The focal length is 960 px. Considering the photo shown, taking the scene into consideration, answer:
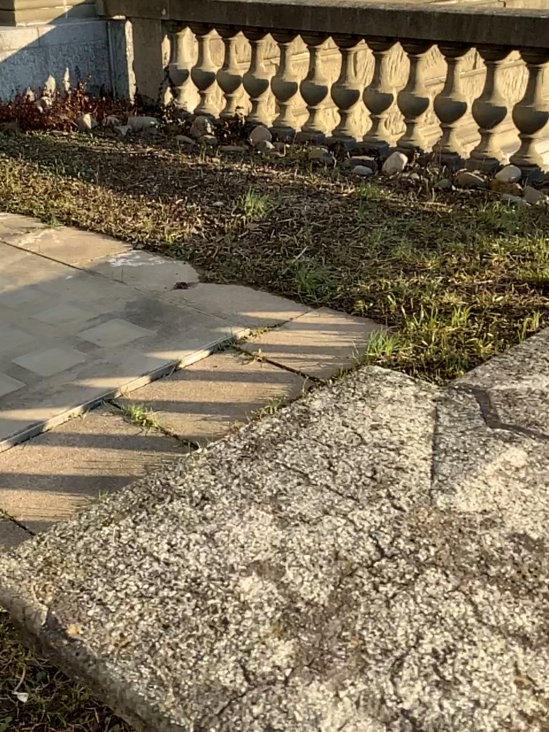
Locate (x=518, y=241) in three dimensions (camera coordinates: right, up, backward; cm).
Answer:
(92, 47, -363)

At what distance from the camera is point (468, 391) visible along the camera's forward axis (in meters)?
1.01

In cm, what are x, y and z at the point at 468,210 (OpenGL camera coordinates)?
(82, 66, -404)

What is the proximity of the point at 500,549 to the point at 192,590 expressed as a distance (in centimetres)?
24

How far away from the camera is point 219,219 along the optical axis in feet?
13.2

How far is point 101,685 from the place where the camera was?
67 centimetres

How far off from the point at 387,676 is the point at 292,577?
115mm

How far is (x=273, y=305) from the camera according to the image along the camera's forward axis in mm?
3218

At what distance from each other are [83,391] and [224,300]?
29.4 inches

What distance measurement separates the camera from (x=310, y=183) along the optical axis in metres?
4.45

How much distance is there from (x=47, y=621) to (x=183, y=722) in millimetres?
138

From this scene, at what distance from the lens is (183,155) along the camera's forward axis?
493 cm

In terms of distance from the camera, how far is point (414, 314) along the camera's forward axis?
312 cm

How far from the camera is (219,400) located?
2604 millimetres

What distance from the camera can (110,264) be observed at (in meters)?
3.56

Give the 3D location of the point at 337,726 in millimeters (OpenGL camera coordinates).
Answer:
(39, -225, -610)
